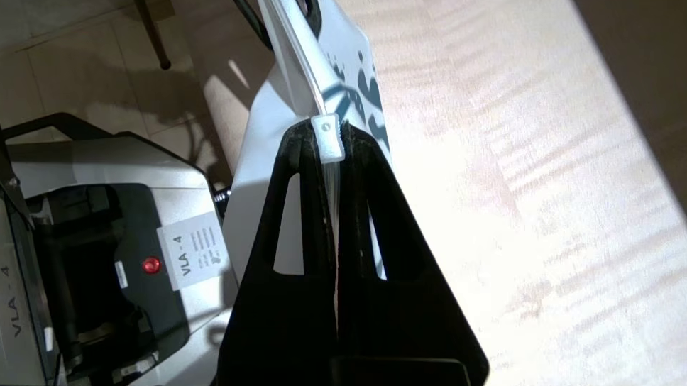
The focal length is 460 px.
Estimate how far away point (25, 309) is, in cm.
40.9
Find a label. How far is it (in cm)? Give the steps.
Location: (196, 260)
Endpoints: (184, 220), (203, 280)
Span in the image = sqrt((203 - 184)^2 + (280 - 220)^2) = 63 px
Physical span ≈ 10.0 cm
Depth = focal length * physical span / span in the image = 460 * 10.0 / 63 = 73.0 cm
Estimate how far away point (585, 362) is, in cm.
22.3
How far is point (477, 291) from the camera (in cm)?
22.9
